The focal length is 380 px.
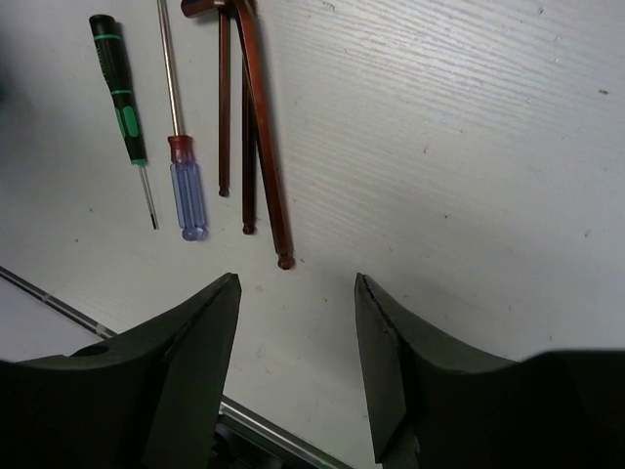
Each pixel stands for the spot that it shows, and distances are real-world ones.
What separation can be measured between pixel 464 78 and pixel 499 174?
0.056 meters

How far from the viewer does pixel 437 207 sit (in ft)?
0.752

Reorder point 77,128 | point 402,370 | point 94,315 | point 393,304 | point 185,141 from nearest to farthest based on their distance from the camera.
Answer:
point 402,370
point 393,304
point 185,141
point 77,128
point 94,315

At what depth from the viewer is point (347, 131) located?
0.767 feet

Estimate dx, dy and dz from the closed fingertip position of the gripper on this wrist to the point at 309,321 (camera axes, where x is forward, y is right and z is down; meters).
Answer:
(0.126, 0.004, 0.042)

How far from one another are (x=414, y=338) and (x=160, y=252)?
25.7cm

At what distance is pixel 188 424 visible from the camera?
0.090 meters

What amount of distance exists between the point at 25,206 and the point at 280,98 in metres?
0.256

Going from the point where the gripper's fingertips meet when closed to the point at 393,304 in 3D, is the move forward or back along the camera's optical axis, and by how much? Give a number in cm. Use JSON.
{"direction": "back", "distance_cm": 3.9}

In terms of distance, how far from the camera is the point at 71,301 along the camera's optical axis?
0.344 m

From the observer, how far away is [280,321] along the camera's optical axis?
0.283 meters

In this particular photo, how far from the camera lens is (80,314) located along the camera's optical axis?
1.129ft

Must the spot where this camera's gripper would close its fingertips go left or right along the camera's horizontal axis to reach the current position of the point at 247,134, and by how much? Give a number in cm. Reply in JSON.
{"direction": "left", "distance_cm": 3.6}

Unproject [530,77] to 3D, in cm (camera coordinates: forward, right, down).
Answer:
(19.9, 11.5, -8.6)

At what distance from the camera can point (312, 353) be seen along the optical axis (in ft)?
0.922

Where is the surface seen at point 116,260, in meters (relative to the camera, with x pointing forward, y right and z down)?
(0.315, -0.163, 0.016)

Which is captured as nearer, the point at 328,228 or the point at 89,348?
the point at 89,348

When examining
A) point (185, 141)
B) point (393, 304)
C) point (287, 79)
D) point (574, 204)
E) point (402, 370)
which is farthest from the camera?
point (185, 141)

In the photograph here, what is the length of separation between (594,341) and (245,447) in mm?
270

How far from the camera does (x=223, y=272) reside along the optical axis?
286 millimetres

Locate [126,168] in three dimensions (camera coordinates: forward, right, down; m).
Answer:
(0.289, -0.142, -0.055)

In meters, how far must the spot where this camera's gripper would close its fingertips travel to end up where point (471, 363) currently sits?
0.090

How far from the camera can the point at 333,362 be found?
0.278m

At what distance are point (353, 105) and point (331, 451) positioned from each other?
0.258 m

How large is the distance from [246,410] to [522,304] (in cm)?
22.5

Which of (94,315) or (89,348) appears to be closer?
(89,348)

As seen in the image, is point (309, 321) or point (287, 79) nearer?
point (287, 79)
